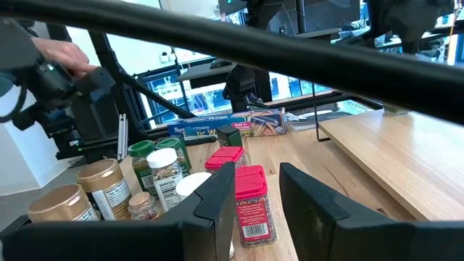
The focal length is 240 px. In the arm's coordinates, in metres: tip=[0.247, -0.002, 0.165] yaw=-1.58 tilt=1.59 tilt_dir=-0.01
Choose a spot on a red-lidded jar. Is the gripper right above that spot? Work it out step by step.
Red-lidded jar: pixel (255, 223)
Spot straight below the gripper: below the image
Offset right in the image ≈ -0.014 m
Offset up in the image ≈ 0.133 m
Image right, in the arm's axes = (cos(yaw), sin(yaw)) = (cos(-1.58), sin(-1.58)) = (-0.009, -1.000)
Image up, in the arm's axes = (-sin(yaw), cos(yaw)) = (1.000, -0.009)
Move = offset right * image right + offset up * image up = -0.014 * (-0.009, -1.000) + 0.133 * (1.000, -0.009) = (0.133, 0.013) m
New position = tip + move = (0.247, -0.002) + (0.133, 0.013) = (0.380, 0.011) m
Length of the move = sqrt(0.133^2 + 0.013^2) = 0.134 m
Lined up (within 0.02 m)? 0.134 >= 0.02, so no
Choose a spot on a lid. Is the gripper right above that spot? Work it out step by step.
Lid: pixel (162, 158)
Spot straight below the gripper: below the image
Offset right in the image ≈ -0.136 m
Offset up in the image ≈ 0.217 m
Image right, in the arm's axes = (cos(yaw), sin(yaw)) = (cos(-1.58), sin(-1.58)) = (-0.009, -1.000)
Image up, in the arm's axes = (-sin(yaw), cos(yaw)) = (1.000, -0.009)
Move = offset right * image right + offset up * image up = -0.136 * (-0.009, -1.000) + 0.217 * (1.000, -0.009) = (0.218, 0.134) m
New position = tip + move = (0.247, -0.002) + (0.218, 0.134) = (0.465, 0.132) m
Length of the move = sqrt(0.218^2 + 0.134^2) = 0.256 m
Lined up (within 0.02 m)? 0.256 >= 0.02, so no
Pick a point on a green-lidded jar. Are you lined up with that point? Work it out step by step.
Green-lidded jar: pixel (141, 149)
Spot straight below the gripper: below the image
Offset right in the image ≈ -0.195 m
Offset up in the image ≈ 0.277 m
Image right, in the arm's axes = (cos(yaw), sin(yaw)) = (cos(-1.58), sin(-1.58)) = (-0.009, -1.000)
Image up, in the arm's axes = (-sin(yaw), cos(yaw)) = (1.000, -0.009)
Move = offset right * image right + offset up * image up = -0.195 * (-0.009, -1.000) + 0.277 * (1.000, -0.009) = (0.279, 0.193) m
New position = tip + move = (0.247, -0.002) + (0.279, 0.193) = (0.526, 0.191) m
Length of the move = sqrt(0.279^2 + 0.193^2) = 0.339 m
Lined up (within 0.02 m)? 0.339 >= 0.02, so no
